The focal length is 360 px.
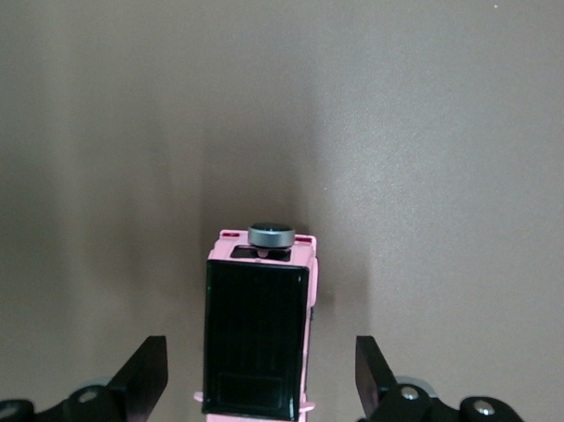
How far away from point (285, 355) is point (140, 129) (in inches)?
5.34

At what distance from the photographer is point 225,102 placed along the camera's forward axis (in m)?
0.19

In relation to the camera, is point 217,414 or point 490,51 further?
point 490,51

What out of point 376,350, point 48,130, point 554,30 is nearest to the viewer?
point 376,350

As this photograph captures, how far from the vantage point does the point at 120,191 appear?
195mm

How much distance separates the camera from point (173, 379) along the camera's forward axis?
0.679 ft

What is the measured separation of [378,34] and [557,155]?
109 millimetres

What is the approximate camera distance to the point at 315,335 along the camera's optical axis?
19.9cm

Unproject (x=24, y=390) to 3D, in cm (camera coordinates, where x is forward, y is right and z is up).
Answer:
(21.4, -15.4, -10.7)

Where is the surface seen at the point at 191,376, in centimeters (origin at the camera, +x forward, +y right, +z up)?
(20.6, -5.2, -9.6)

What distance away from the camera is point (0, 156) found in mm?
197

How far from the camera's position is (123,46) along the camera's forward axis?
0.609 feet

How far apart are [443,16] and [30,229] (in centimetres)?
24.7

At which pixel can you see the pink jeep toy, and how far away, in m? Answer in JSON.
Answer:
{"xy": [260, 340], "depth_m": 0.148}

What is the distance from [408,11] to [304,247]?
127 millimetres

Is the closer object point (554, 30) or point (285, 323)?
point (285, 323)

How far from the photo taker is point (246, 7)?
0.590 ft

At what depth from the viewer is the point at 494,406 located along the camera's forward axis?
0.315 feet
